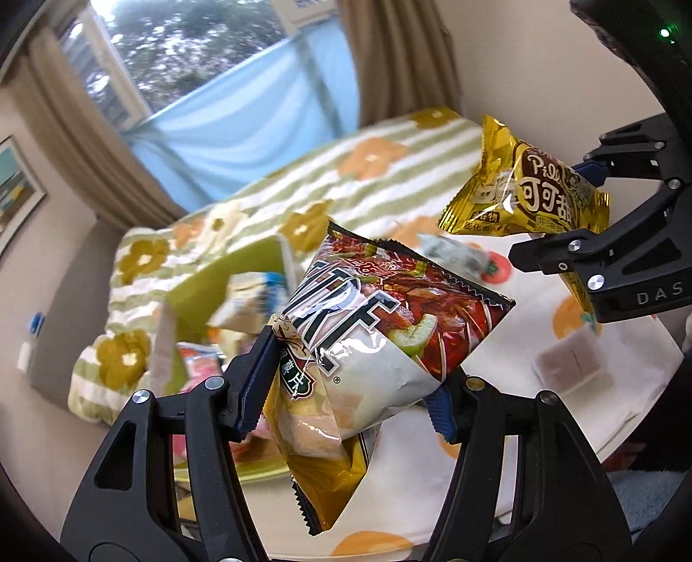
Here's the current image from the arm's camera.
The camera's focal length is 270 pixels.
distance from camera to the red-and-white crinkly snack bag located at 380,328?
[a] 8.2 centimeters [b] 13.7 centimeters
a
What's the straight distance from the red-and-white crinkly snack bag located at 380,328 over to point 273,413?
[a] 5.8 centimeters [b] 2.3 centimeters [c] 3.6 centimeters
a
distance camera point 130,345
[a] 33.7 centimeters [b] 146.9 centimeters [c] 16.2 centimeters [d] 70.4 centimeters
d
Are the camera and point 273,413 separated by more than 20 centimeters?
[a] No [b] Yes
a
